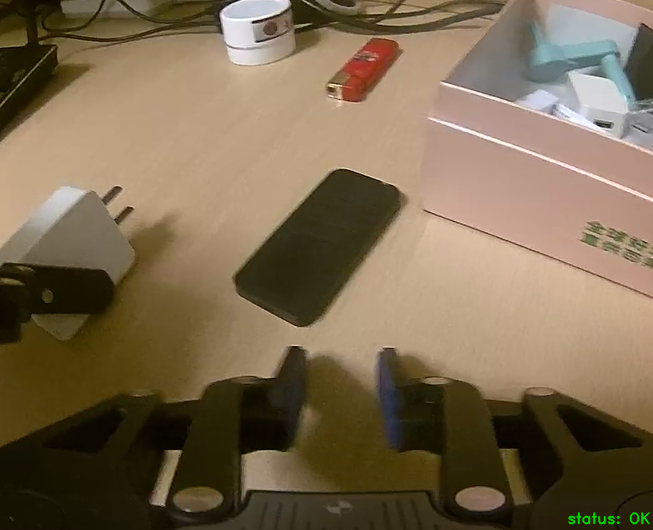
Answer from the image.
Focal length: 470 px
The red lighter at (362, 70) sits 30 centimetres from the camera.
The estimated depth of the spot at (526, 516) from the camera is 5 centimetres.
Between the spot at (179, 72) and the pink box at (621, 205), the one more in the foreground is the pink box at (621, 205).
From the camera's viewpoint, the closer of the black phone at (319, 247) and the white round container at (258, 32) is the black phone.
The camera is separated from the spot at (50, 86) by 37 centimetres.
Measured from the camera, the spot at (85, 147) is 29 centimetres away.
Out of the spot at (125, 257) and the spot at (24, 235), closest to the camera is the spot at (24, 235).
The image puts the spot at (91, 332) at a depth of 20 centimetres.
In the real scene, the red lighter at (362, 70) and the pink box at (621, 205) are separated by 20 centimetres, point to point.
